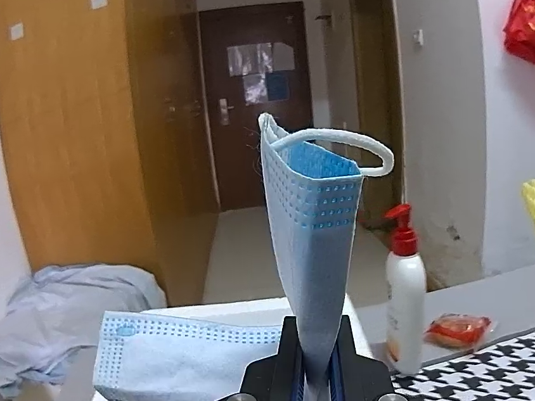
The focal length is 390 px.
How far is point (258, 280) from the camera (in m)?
2.397
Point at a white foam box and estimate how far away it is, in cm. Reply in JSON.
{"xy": [249, 311], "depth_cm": 30.4}
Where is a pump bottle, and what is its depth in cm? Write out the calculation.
Location: (404, 286)
Edge pixels: (389, 289), (427, 289)
Apparent size = 427 - 389 = 38 px
Physical size ≈ 4.1 cm
Distance from the camera = focal length * physical size / apparent size = 390 * 4.1 / 38 = 42.1 cm
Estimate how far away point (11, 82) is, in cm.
106.1
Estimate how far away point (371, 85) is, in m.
2.705
